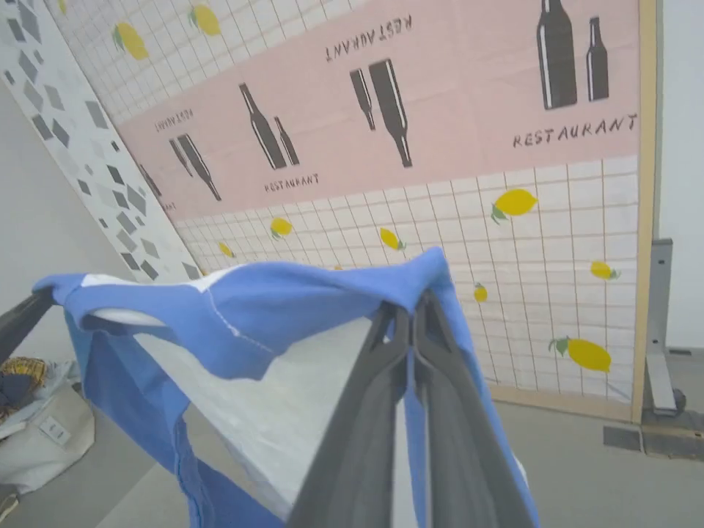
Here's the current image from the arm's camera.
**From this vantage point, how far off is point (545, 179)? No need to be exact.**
The camera is 0.57 m from point (545, 179).

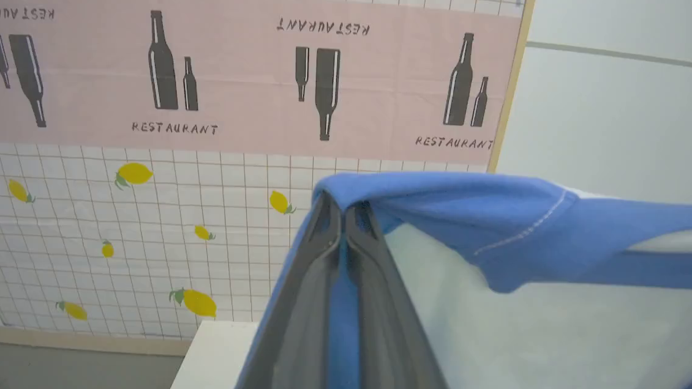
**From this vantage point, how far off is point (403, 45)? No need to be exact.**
The camera is 0.57 m from point (403, 45).

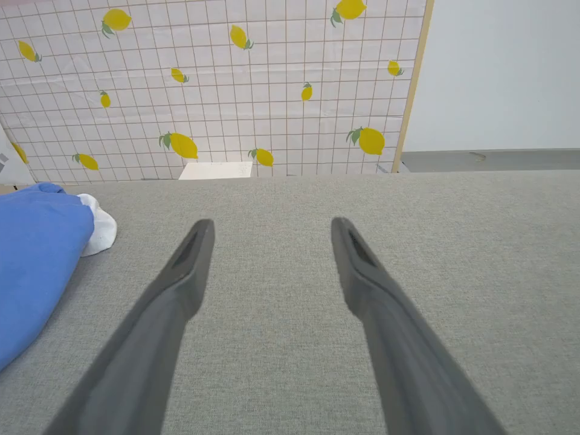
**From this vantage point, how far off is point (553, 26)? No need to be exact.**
The camera is 0.93 m from point (553, 26).

